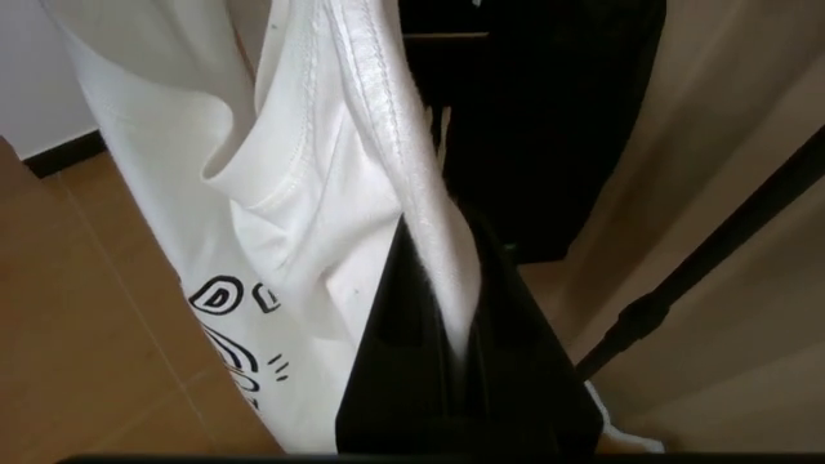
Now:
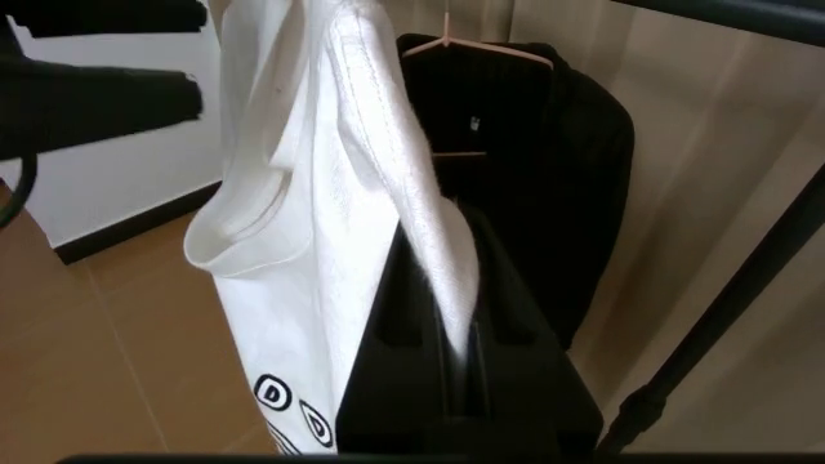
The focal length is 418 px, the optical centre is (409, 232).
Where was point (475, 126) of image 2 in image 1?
[477, 2]
